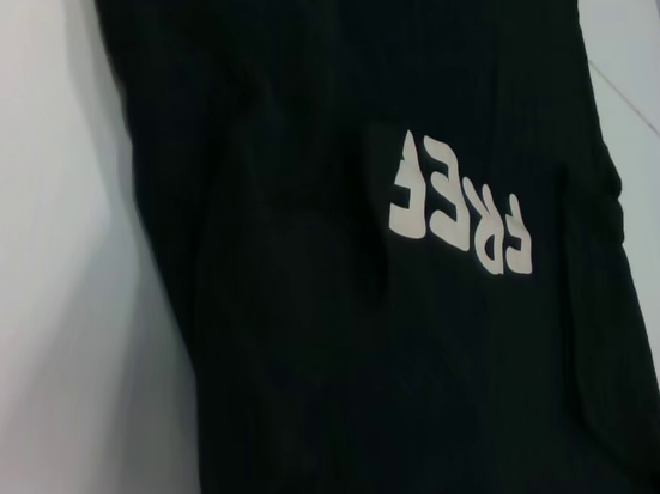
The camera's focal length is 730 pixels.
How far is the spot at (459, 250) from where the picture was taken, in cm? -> 33.6
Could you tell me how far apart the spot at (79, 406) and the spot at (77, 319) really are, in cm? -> 2.0
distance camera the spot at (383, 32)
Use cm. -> 32.7
